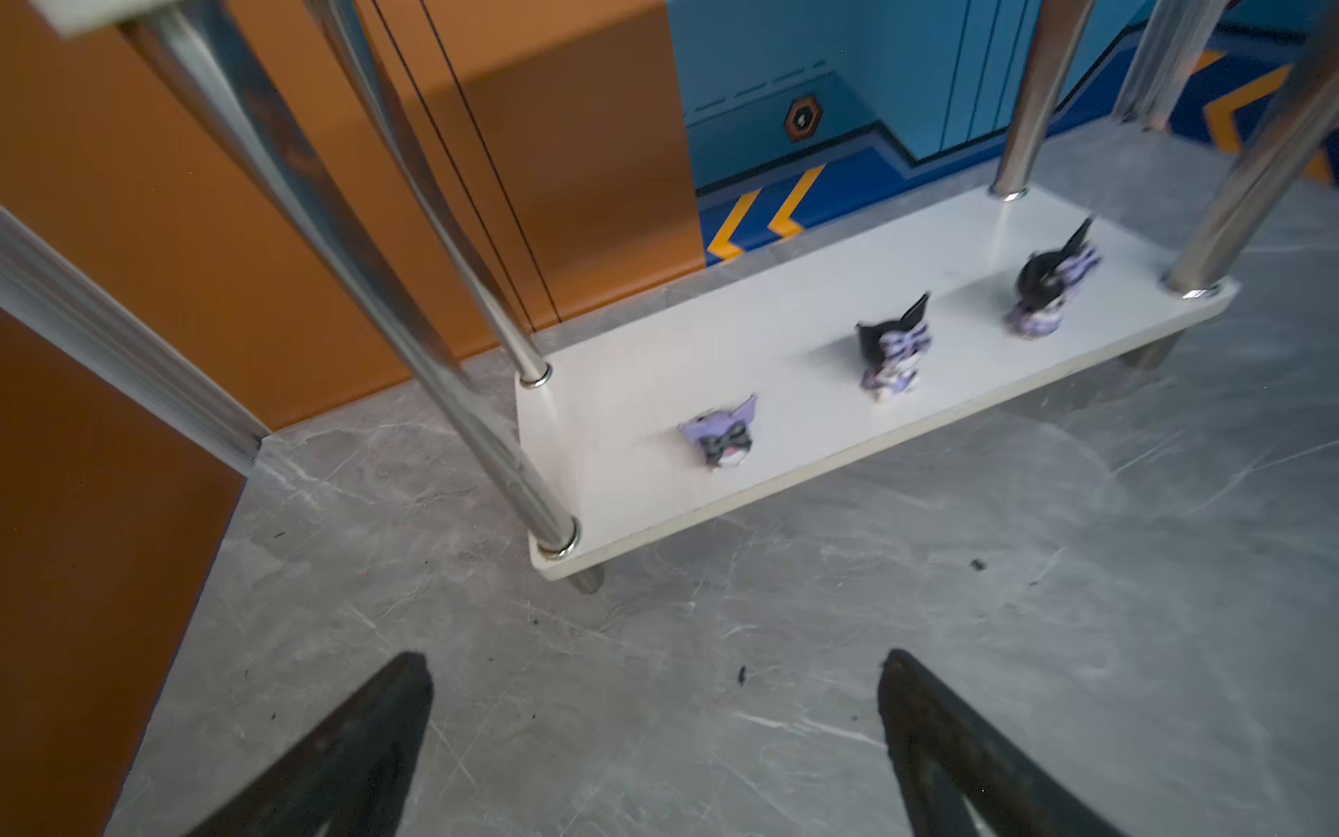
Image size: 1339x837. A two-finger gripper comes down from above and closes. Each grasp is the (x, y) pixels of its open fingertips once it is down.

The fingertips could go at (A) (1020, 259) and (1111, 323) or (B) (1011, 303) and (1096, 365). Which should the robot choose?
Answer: A

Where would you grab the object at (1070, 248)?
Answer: [[1004, 259], [1115, 326]]

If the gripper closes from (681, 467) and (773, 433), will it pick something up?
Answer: Yes

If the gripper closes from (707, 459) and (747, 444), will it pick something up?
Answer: No

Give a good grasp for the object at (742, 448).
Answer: [[681, 467], [773, 437]]

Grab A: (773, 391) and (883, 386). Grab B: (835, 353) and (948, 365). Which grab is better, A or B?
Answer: B

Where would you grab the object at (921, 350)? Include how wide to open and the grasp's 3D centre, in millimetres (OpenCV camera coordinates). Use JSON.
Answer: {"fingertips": [[858, 386], [938, 321]], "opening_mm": 77, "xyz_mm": [160, -34, 304]}

